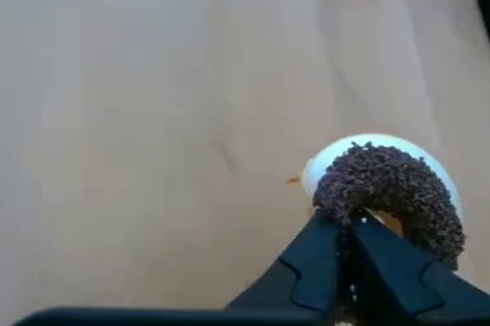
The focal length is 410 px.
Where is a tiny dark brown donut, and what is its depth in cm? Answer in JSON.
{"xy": [377, 179], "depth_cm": 10.3}
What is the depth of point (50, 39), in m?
0.150
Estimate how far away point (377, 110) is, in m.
0.183
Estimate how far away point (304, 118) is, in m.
0.171
